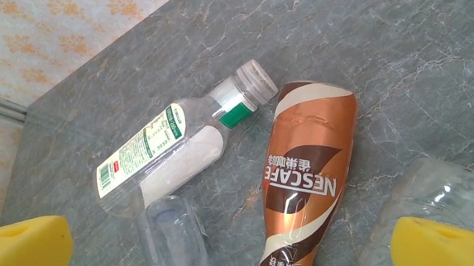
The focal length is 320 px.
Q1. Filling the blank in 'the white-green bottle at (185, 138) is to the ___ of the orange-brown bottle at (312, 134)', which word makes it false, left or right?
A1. right

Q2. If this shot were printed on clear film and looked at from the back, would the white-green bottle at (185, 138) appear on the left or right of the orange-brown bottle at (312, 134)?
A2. right

